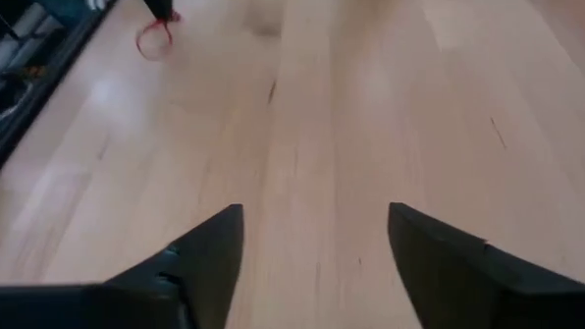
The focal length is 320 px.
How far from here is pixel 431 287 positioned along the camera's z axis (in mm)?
81

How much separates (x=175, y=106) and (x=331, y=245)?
18.3 centimetres

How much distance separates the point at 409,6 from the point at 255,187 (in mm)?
246

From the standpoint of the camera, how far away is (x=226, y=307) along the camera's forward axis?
0.084 m

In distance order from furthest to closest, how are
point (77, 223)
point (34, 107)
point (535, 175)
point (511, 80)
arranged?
1. point (34, 107)
2. point (511, 80)
3. point (77, 223)
4. point (535, 175)

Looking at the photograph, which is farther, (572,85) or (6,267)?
(572,85)

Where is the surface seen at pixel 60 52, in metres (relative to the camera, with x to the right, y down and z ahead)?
(-0.261, -0.126, 0.352)

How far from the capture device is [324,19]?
32.8 cm

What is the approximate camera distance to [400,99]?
0.820 ft

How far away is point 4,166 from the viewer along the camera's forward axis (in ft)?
0.863

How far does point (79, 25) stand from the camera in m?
0.384

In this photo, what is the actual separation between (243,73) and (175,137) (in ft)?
0.287

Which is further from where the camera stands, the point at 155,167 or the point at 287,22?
the point at 287,22

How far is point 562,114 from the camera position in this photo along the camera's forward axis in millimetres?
223

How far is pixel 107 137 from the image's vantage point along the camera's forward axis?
0.268 meters

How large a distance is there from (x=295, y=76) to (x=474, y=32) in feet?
0.532

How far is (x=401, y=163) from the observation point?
0.216 m

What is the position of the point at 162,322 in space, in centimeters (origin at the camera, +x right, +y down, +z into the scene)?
(-2.1, 2.5, 5.0)

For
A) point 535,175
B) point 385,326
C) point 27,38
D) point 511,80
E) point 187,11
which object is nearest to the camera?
point 385,326

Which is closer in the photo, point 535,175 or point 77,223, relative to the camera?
point 535,175

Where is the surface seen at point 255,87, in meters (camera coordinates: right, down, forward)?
(-0.032, -0.067, 0.279)

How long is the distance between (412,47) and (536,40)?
97 millimetres

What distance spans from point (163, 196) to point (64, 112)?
6.32 inches
